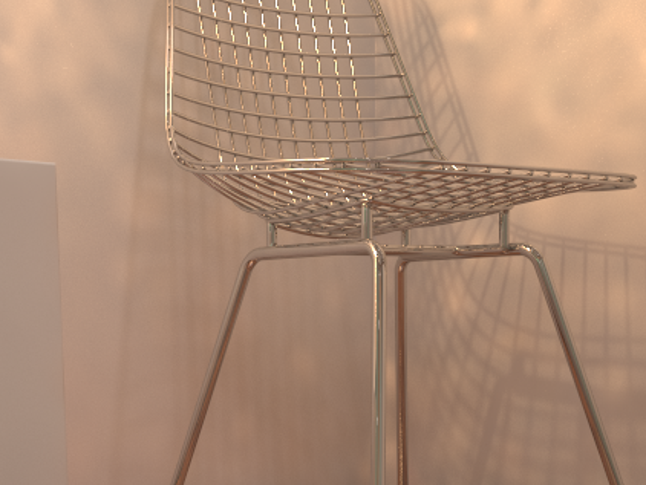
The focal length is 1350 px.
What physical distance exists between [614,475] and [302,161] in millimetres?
601

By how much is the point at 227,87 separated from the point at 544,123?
51 cm

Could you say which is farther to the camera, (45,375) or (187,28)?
(187,28)

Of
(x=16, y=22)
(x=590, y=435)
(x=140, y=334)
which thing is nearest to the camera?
(x=16, y=22)

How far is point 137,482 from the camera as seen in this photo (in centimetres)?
189

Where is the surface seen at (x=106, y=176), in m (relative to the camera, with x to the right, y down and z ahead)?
(-0.29, -0.09, 1.88)

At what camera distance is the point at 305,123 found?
2195mm

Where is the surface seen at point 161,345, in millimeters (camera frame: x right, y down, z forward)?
(-231, 145, 1937)

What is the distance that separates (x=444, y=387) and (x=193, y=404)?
18.0 inches

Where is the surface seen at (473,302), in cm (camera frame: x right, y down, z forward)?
(24, 10, 219)

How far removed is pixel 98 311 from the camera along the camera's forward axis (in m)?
1.85

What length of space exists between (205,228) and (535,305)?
1.71 ft

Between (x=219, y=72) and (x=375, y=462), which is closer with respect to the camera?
(x=375, y=462)

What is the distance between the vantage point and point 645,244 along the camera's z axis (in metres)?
2.00

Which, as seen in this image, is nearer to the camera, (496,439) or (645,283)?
(645,283)

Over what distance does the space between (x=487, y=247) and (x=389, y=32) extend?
43cm

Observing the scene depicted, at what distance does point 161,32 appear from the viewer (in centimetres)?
197

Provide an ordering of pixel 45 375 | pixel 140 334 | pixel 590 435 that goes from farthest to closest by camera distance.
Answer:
pixel 590 435, pixel 140 334, pixel 45 375

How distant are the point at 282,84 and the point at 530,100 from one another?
38cm

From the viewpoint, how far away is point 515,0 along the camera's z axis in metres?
2.16

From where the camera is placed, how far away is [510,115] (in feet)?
7.08

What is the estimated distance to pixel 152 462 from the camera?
1909 mm

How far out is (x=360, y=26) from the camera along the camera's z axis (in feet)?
7.58
